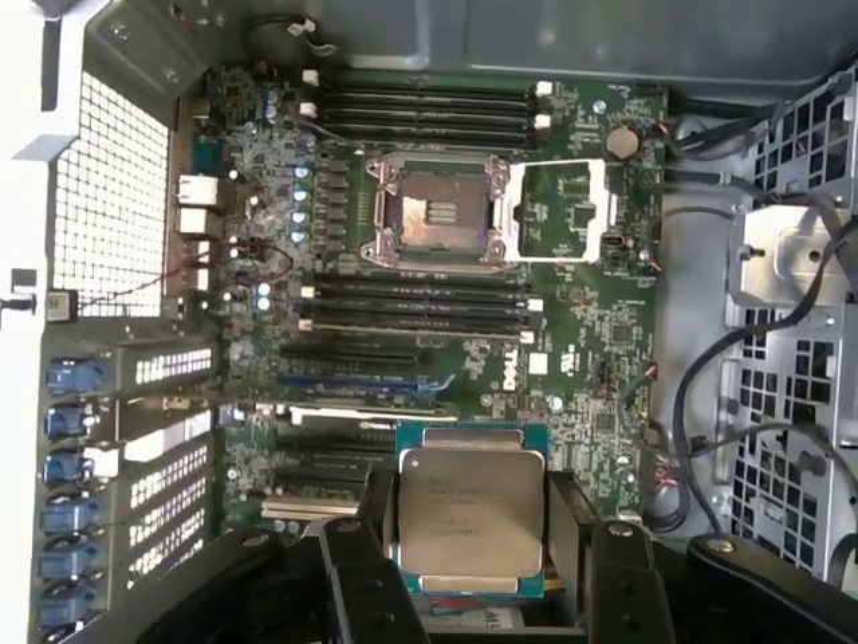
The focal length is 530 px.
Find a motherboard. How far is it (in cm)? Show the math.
Pixel: (436, 254)
Endpoints: (211, 296), (653, 314)
Size in pixels = sqrt((653 - 211)^2 + (314 - 296)^2) = 442 px
Real size ≈ 29.1 cm
Depth = focal length * real size / size in pixels = 530 * 29.1 / 442 = 34.9 cm
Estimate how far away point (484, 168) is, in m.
0.345
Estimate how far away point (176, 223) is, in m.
0.320
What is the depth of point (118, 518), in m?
0.247
